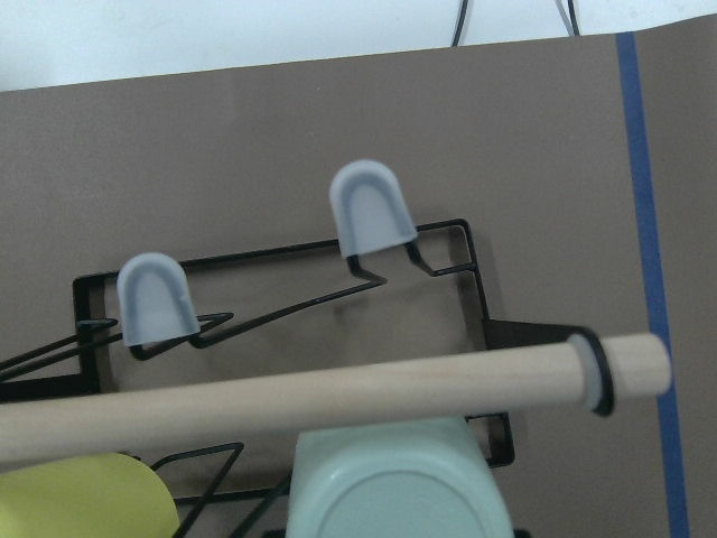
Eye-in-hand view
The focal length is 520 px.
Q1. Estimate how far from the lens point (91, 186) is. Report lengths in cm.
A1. 31.5 centimetres

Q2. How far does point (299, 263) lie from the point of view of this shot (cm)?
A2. 29.9 centimetres

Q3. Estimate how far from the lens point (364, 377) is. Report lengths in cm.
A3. 11.5 centimetres

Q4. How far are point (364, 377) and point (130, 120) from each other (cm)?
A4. 27.0 centimetres

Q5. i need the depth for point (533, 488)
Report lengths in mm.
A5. 280 millimetres

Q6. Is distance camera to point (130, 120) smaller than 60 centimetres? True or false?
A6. true

